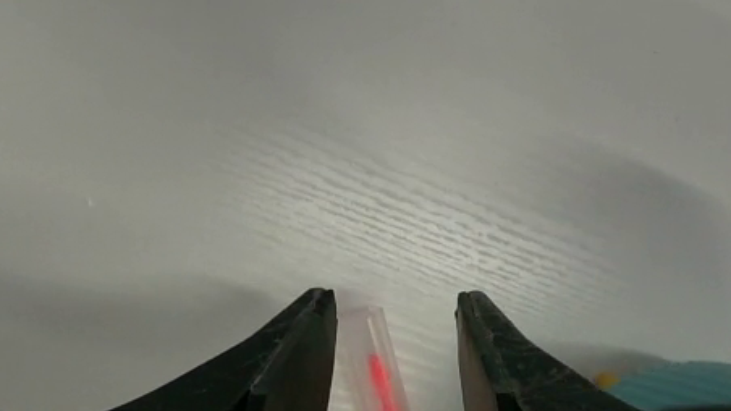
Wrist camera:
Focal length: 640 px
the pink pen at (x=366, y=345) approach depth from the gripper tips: 0.5 inches
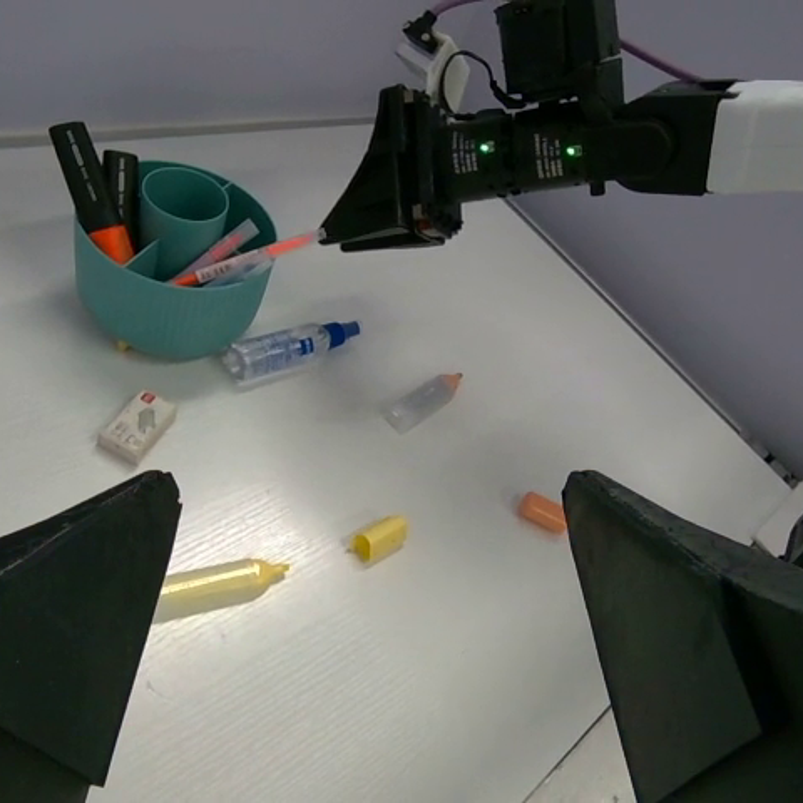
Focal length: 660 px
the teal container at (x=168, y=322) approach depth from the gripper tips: 10.4 inches
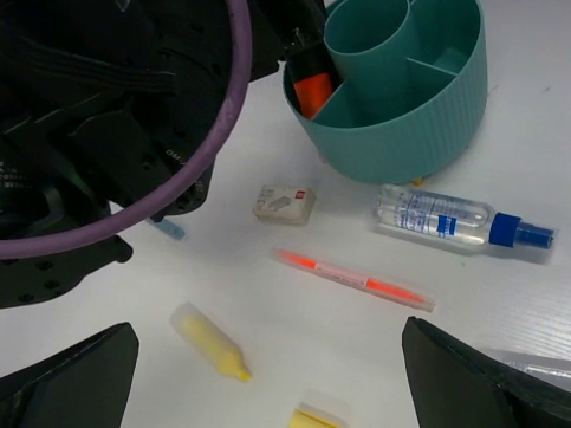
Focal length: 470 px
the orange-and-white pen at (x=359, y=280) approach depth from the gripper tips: 6.0 inches
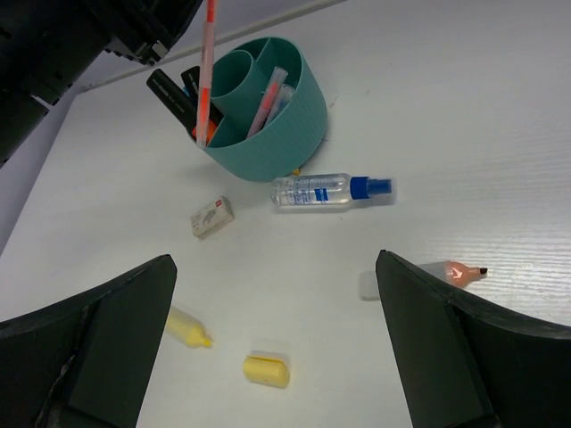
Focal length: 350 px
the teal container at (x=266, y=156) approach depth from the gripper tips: 7.8 inches
